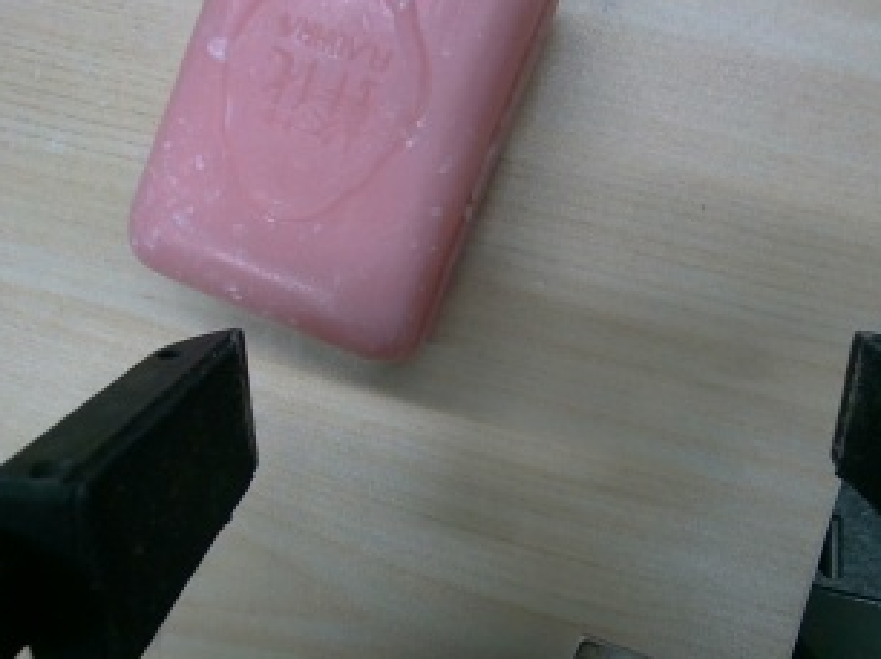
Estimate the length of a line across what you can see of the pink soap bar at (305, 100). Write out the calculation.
Physical size ≈ 5.3 cm
Endpoints: (188, 54), (488, 172)
Size in pixels = √((488 - 188)² + (172 - 54)²) = 322 px
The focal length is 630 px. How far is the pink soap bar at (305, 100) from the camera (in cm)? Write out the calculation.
Distance from the camera = focal length × physical size / size in pixels = 630 × 5.3 / 322 = 10.4 cm
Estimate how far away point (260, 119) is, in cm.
10.1
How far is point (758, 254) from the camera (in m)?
0.125
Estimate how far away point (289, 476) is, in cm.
13.4
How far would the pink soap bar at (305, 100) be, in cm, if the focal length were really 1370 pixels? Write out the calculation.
Distance from the camera = focal length × physical size / size in pixels = 1370 × 5.3 / 322 = 22.5 cm
